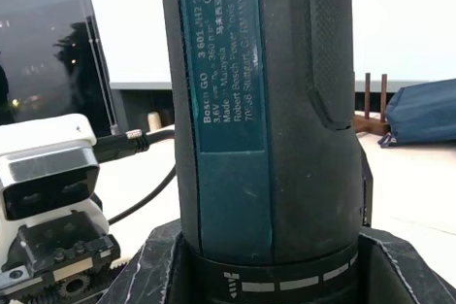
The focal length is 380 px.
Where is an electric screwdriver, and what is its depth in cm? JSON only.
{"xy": [258, 26], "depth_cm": 6.3}
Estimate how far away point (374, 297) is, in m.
0.08
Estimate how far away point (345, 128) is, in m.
0.07
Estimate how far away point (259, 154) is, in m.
0.07
